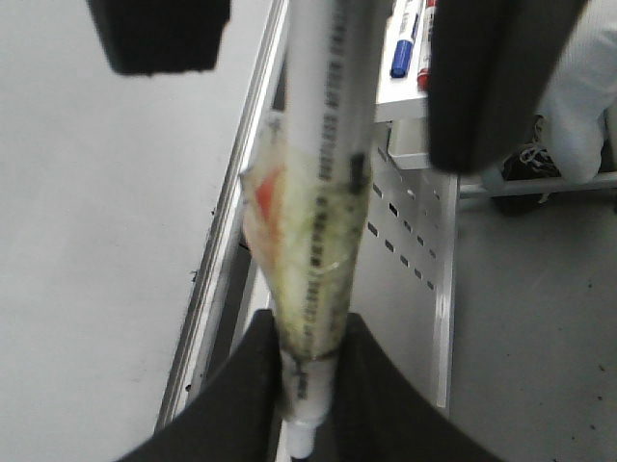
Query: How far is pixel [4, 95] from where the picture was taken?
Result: about 15.9 centimetres
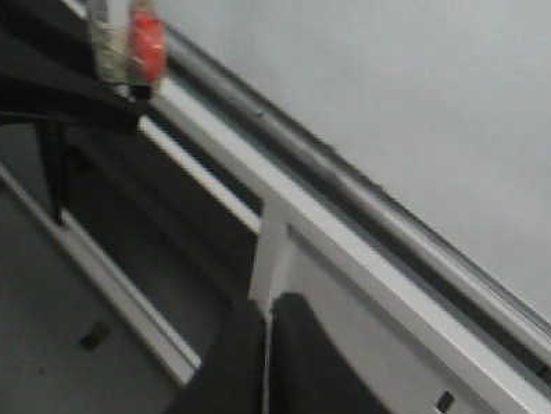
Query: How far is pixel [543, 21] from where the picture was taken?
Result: about 22.9 centimetres
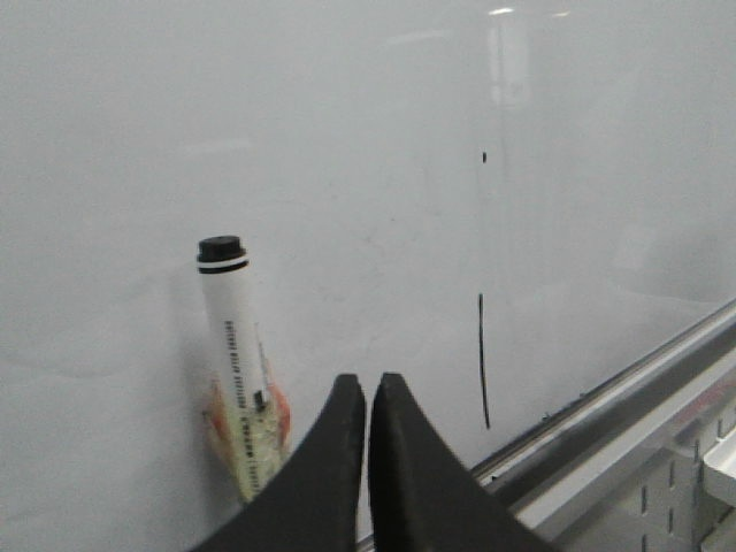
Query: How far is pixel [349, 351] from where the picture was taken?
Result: about 23.1 centimetres
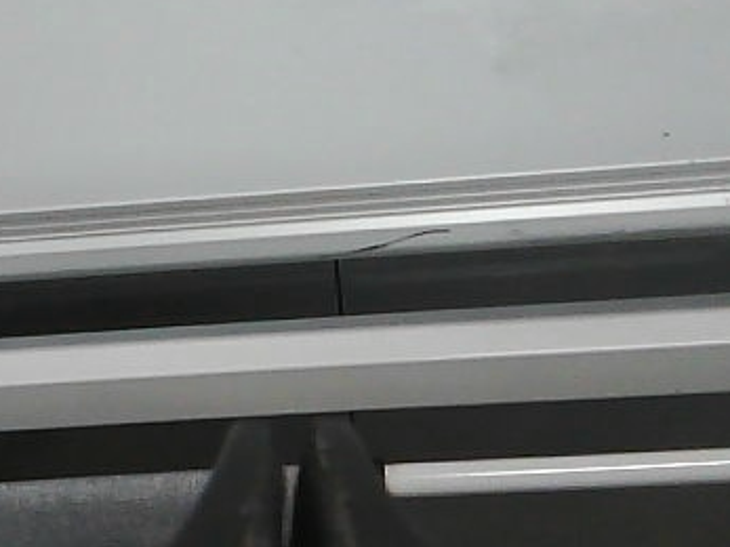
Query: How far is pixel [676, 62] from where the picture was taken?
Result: about 23.4 centimetres
